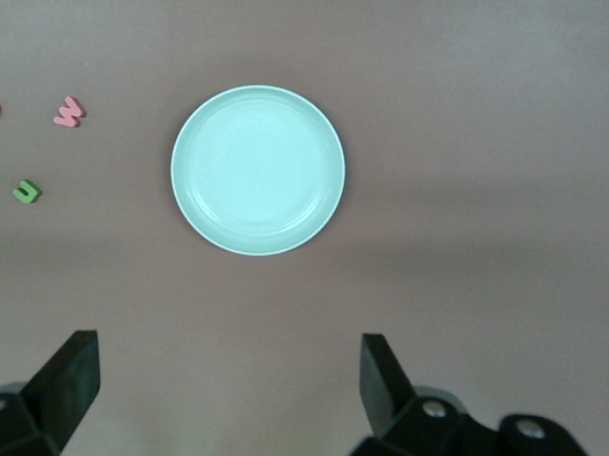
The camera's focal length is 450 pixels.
1. gripper cam: up or down to line up with the blue plate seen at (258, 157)?
up
2. How far do I shift left or right to line up with the blue plate (mm)? Roughly is fine. Use signs: + is right.
+9
3. how far in front of the tool tip is the blue plate, along the approach
[mm] Roughly is fine.
367
